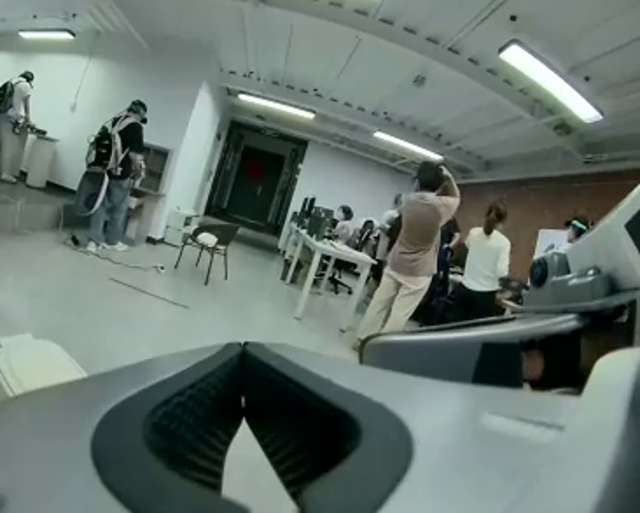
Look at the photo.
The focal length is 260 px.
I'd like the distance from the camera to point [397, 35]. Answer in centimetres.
It's 196 centimeters away.
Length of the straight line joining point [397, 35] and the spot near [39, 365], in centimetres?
I get 312 centimeters.
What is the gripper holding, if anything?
The gripper doesn't appear to be holding anything.
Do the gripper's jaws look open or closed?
Open, with the tips meeting
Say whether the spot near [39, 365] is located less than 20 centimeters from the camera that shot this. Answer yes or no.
No
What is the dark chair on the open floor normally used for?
It is normally used for sitting on.
